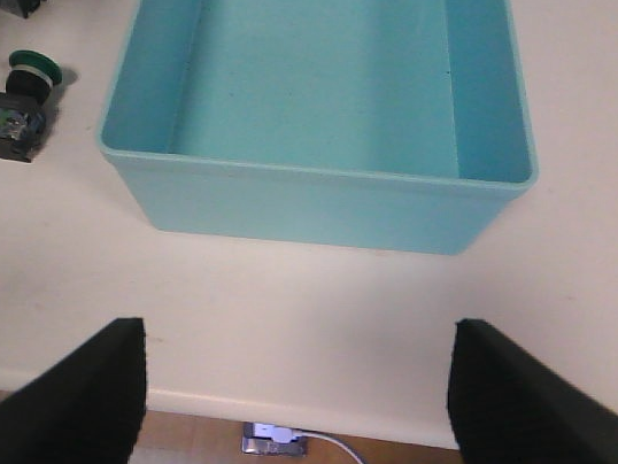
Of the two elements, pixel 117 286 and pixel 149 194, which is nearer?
pixel 149 194

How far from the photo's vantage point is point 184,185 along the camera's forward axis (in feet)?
1.05

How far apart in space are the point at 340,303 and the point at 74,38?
310 mm

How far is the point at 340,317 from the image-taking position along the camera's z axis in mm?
365

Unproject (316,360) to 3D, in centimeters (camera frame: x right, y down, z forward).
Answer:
(0.5, 7.9, 35.1)

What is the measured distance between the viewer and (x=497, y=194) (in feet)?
1.00

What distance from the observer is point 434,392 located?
34.8 centimetres

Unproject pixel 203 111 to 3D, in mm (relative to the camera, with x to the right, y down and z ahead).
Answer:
(-81, -92, 433)

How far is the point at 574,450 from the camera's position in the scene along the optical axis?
7.3 cm

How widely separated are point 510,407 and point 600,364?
0.32 meters

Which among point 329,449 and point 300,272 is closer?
point 300,272

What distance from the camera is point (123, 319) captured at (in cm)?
11.2

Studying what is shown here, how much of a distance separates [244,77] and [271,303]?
0.19 metres

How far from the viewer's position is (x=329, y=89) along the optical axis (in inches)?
17.71

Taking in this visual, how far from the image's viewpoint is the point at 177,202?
13.40 inches

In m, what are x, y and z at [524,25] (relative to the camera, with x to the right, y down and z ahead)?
(0.188, -0.180, 0.498)

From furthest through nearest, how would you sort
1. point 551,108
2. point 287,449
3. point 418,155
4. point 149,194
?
1. point 287,449
2. point 551,108
3. point 418,155
4. point 149,194

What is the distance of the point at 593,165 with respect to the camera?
1.420 ft

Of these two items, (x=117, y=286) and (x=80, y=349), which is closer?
(x=80, y=349)

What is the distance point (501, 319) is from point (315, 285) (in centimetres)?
12.2

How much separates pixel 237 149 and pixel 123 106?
0.350ft

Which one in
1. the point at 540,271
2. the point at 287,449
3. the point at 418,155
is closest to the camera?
the point at 540,271

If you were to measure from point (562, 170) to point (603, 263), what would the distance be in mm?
76
